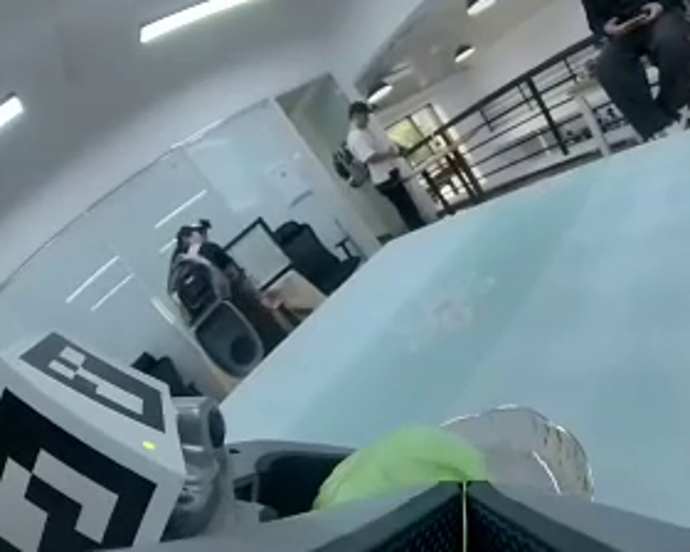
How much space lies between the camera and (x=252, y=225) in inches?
112.87

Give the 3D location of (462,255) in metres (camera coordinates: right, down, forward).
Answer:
(0.198, -0.038, 0.617)

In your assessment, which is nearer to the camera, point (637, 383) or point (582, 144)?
point (637, 383)

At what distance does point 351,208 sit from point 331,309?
3.32 meters

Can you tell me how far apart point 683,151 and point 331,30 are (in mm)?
4530

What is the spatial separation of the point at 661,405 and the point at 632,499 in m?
0.06

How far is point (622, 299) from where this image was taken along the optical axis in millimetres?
244

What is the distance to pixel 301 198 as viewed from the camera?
13.076ft

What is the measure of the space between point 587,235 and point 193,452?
0.42m

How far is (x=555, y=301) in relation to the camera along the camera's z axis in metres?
0.31

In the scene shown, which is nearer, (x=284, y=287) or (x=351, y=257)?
(x=284, y=287)

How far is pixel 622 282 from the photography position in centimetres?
26.0

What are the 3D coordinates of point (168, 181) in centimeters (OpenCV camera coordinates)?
(-168.9, -88.1, 356.6)

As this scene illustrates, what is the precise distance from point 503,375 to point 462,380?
49mm

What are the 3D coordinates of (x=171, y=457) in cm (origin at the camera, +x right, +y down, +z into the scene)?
(-6.0, 5.7, 11.7)

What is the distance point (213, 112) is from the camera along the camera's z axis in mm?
3725

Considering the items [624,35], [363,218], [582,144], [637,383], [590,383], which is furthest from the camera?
[363,218]

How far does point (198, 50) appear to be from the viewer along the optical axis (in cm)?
364.5

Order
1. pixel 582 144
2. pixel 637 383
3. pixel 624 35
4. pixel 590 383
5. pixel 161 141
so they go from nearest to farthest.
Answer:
pixel 637 383 < pixel 590 383 < pixel 624 35 < pixel 582 144 < pixel 161 141

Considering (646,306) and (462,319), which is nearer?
(646,306)

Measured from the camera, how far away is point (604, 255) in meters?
0.31

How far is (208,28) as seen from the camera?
3.66 meters

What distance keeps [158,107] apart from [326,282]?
2374 millimetres
